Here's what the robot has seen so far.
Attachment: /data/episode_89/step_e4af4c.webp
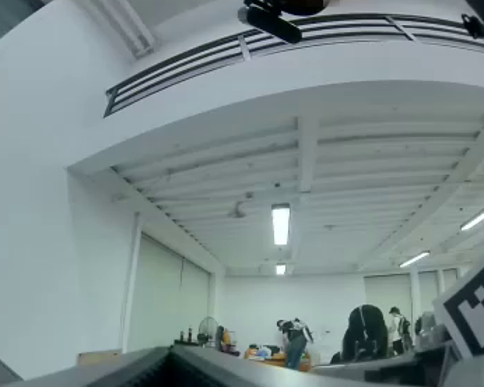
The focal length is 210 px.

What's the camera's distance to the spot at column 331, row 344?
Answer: Approx. 4.34 metres.
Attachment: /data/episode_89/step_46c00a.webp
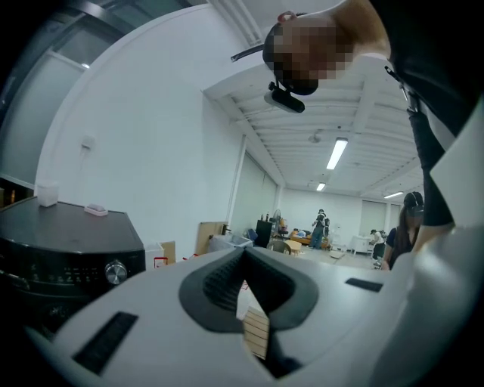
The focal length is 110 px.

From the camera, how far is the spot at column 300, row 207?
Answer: Approx. 4.62 metres.
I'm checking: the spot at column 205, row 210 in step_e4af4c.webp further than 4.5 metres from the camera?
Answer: No.
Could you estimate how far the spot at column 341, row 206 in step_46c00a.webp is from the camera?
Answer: Approx. 3.91 metres.
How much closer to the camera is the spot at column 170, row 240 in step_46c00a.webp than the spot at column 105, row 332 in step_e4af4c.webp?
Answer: 0.34 metres.
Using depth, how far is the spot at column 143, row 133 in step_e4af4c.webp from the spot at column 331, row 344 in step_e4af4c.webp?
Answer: Approx. 5.70 metres.
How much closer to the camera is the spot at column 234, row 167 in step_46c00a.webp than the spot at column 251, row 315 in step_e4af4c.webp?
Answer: 2.93 metres.
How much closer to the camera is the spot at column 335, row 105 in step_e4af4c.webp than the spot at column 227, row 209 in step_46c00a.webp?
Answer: 0.54 metres.
